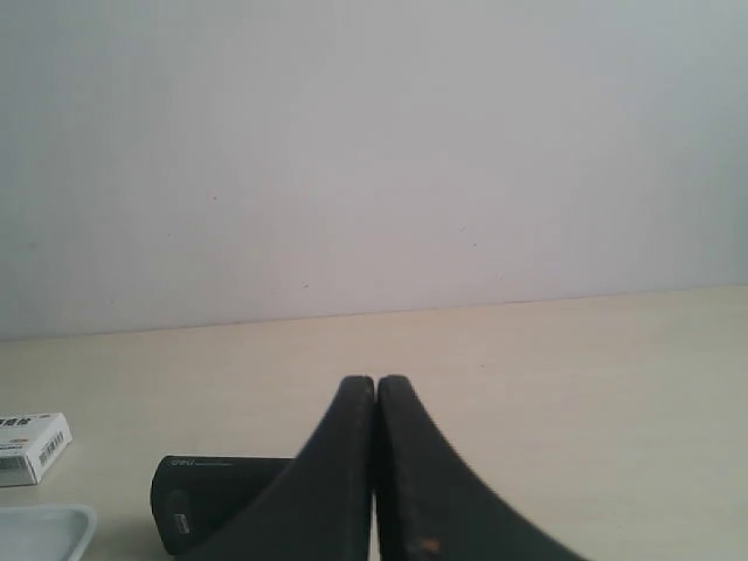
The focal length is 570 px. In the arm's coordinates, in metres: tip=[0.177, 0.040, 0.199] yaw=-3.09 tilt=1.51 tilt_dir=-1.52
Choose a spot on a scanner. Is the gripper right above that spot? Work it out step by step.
Scanner: at (206, 490)
Going straight down, the gripper lands: below the picture
Error right in the picture: about -0.115 m
Error up in the picture: about 0.161 m
Picture right, in the arm's axes = (cos(yaw), sin(yaw)) = (cos(-3.09), sin(-3.09)) = (-0.999, -0.052)
Picture up, in the arm's axes = (-sin(yaw), cos(yaw)) = (0.052, -0.999)
Move = error right * picture right + error up * picture up = -0.115 * (-0.999, -0.052) + 0.161 * (0.052, -0.999) = (0.123, -0.155) m
Target = tip + move = (0.177, 0.040) + (0.123, -0.155) = (0.300, -0.115) m
Length of the move = sqrt(0.123^2 + (-0.155)^2) = 0.198 m
Lined up (within 0.02 m)? 0.198 >= 0.02, so no
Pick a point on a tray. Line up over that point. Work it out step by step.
Tray: at (47, 528)
Going straight down, the gripper lands: below the picture
Error right in the picture: about -0.255 m
Error up in the picture: about 0.204 m
Picture right, in the arm's axes = (cos(yaw), sin(yaw)) = (cos(-3.09), sin(-3.09)) = (-0.999, -0.052)
Picture up, in the arm's axes = (-sin(yaw), cos(yaw)) = (0.052, -0.999)
Move = error right * picture right + error up * picture up = -0.255 * (-0.999, -0.052) + 0.204 * (0.052, -0.999) = (0.265, -0.191) m
Target = tip + move = (0.177, 0.040) + (0.265, -0.191) = (0.442, -0.151) m
Length of the move = sqrt(0.265^2 + (-0.191)^2) = 0.327 m
Lined up already (within 0.02 m)? 0.327 >= 0.02, so no
